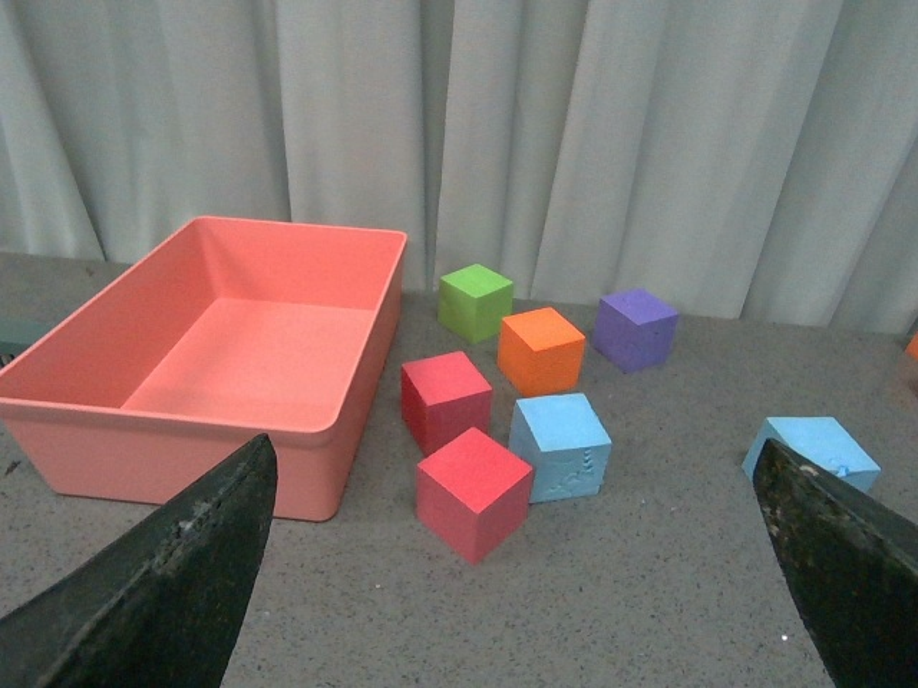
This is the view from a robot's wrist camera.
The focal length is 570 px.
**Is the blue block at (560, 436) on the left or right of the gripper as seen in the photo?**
I'm going with right.

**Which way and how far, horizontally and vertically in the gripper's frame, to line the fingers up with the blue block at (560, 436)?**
It's 6.9 centimeters to the right and 20.2 centimeters down.

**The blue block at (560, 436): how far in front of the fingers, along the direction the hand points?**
26.6 centimeters from the fingertips.

